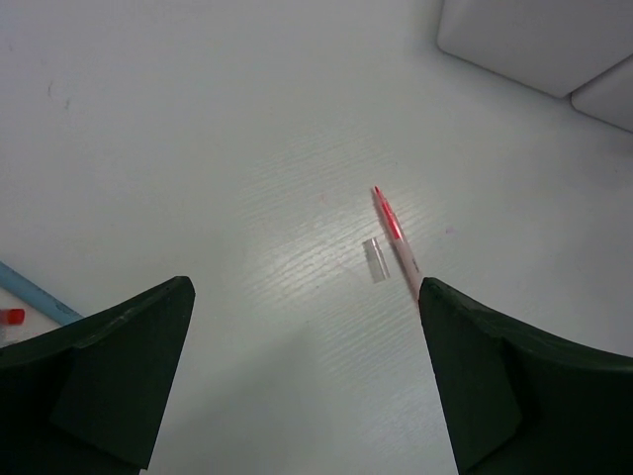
Suppose a hand passes sideways just in front of the lens, blocking the pale blue marker at (12,281) earlier than the pen at (403,249). From which side, left or right, did it enter?
a: right
b: left
b: left
Which direction, right or left as seen in the image, should the pale blue marker at (12,281) be nudged to get it closer to the pen at (403,249)?
a: right
b: left
a: right
